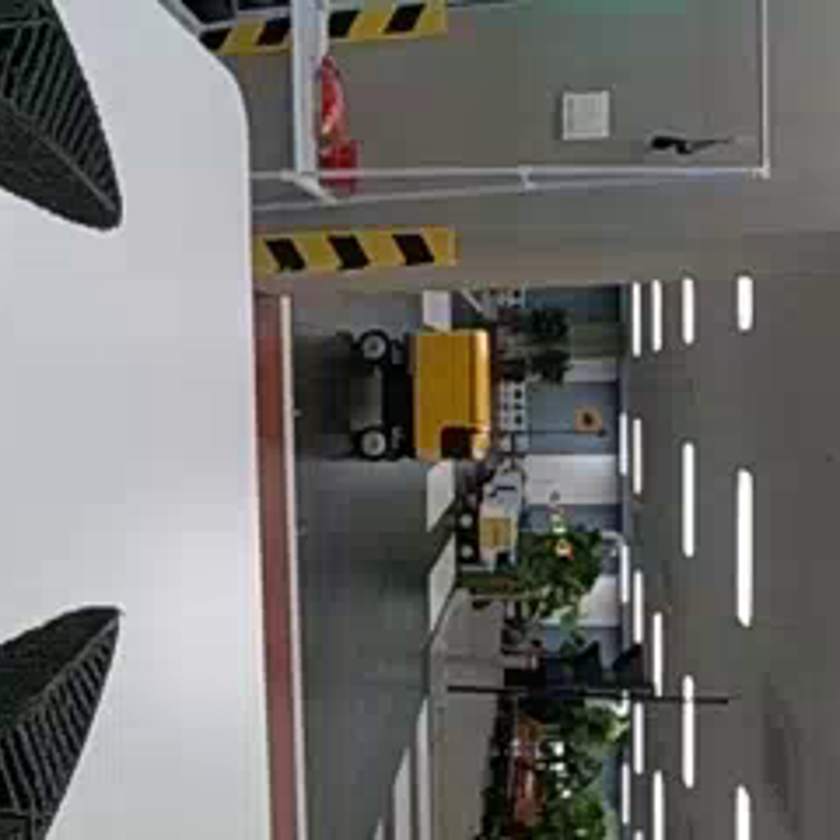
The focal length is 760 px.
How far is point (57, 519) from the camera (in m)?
0.376
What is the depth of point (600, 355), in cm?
784.6
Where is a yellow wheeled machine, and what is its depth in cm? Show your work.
Pixel: (432, 365)
Edges: (423, 334), (423, 460)
Apparent size = 460 − 334 = 126 px
True size ≈ 71.5 cm
Depth = focal length × true size / apparent size = 760 × 71.5 / 126 = 431.3 cm
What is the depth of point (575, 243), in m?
2.116
